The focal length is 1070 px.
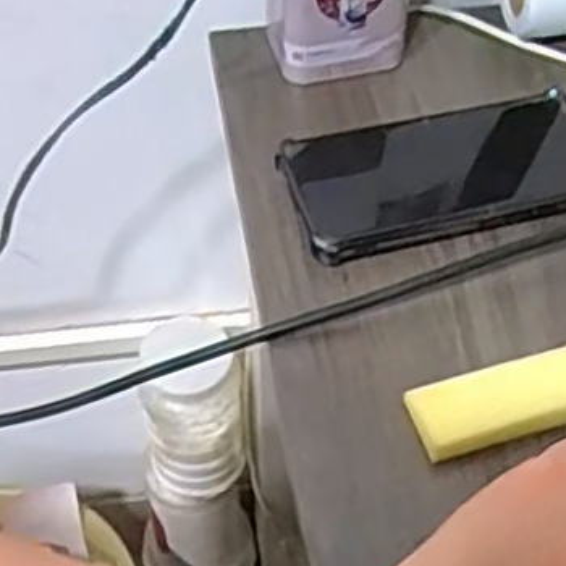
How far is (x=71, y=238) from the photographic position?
0.798 m

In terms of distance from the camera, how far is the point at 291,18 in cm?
57.5

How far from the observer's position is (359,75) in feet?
2.013

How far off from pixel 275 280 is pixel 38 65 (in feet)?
0.855

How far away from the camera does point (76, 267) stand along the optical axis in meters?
0.823

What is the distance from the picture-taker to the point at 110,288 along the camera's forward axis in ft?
2.770

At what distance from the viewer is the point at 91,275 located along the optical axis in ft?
2.727

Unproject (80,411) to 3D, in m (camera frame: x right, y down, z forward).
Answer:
(-0.156, 0.099, 0.823)

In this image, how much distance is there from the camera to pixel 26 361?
887mm

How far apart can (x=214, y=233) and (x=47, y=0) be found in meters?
0.228

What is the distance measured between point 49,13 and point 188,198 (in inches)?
6.95

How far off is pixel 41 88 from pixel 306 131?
0.229m

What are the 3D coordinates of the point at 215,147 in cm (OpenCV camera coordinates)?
(-4.7, -9.4, 74.1)

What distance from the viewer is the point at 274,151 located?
55.9cm

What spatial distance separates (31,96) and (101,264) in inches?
6.43

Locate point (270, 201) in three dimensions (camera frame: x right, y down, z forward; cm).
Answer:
(-0.6, -4.2, 54.9)

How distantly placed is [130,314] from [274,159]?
34.4cm

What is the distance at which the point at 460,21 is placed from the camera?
2.073ft
